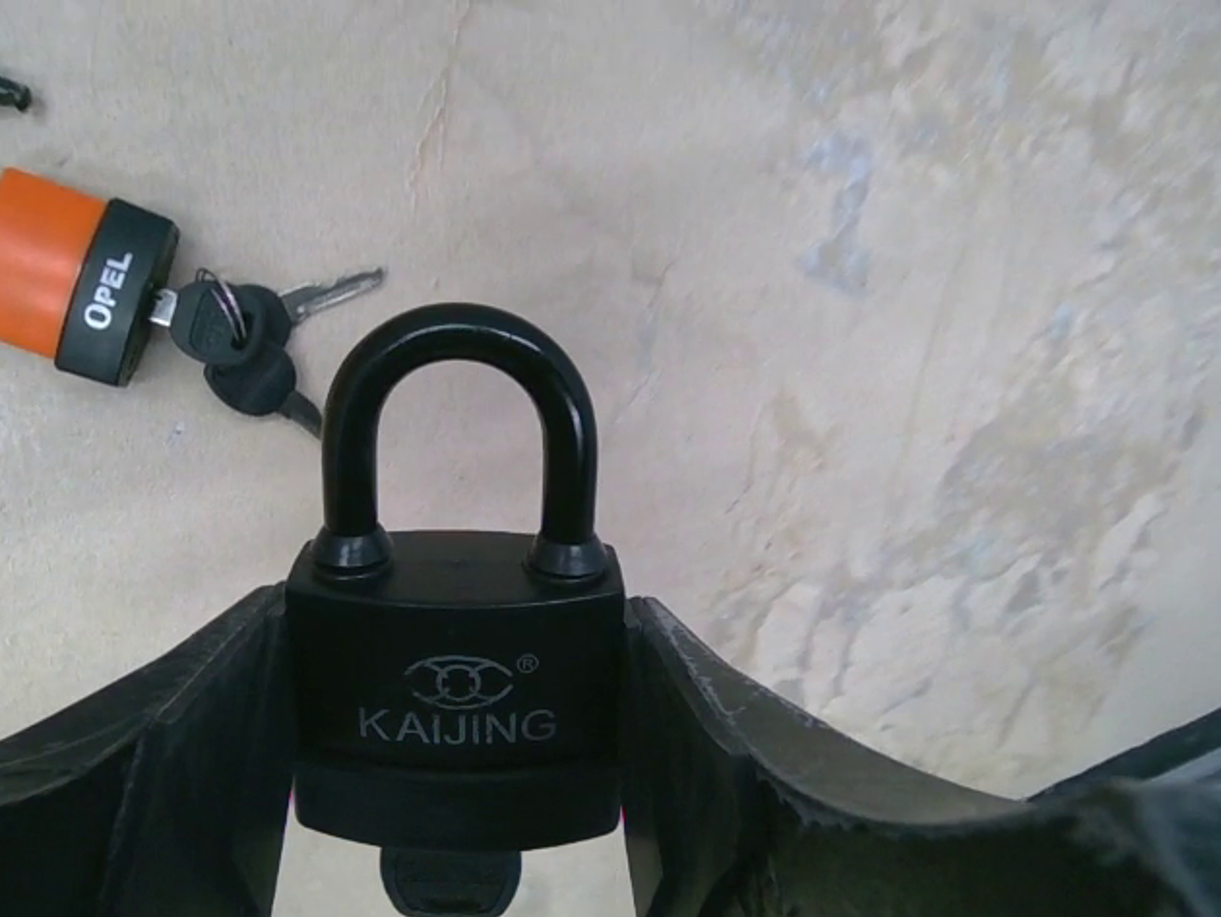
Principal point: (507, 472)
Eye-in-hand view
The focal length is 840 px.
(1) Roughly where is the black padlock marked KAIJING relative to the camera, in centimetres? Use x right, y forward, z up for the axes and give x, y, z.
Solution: [-0.7, 12.1, -2.2]
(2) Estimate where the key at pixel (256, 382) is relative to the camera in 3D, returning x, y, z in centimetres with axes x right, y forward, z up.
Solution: [-7.0, 23.3, 2.5]
